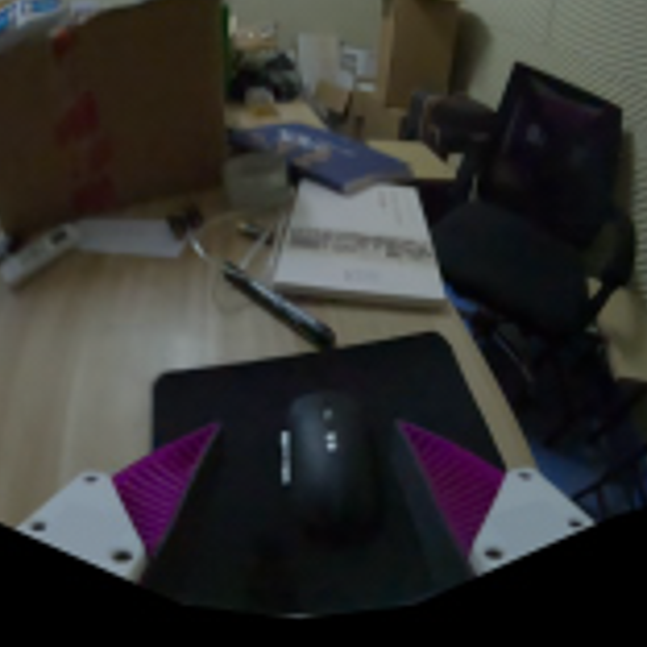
> Let me know the depth of the surface at (503, 130). Report lengths in mm. Leave out the unit.
995
> Is the surface at (479, 425) nearer than 500 millimeters to the camera or not? Yes or no?
yes
> What's the distance from my viewpoint to the surface at (508, 138)? Report lengths in mm. Leave out the unit.
999
> Of the surface at (338, 101) and the surface at (329, 18), which lies nearer to the camera?
surface at (338, 101)
> How far are the surface at (479, 425) and the surface at (503, 130) from each other? Report lengths in mm. Leave out the unit.
1142
> Please give distance of the surface at (508, 138) from the surface at (151, 288). Report lengths in mm. Leave out the unit.
1190
